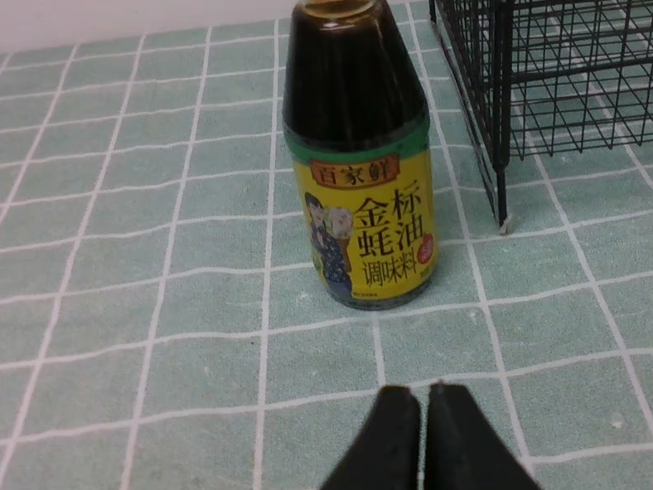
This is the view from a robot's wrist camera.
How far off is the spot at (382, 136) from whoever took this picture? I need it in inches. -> 11in, roughly.
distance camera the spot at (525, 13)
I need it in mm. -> Roughly 521mm.
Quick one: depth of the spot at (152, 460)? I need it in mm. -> Estimated at 285mm.
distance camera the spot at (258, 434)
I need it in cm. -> About 29cm from the camera.
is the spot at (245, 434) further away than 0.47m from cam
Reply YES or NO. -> NO
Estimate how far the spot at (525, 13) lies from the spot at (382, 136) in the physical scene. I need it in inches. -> That's roughly 12in.
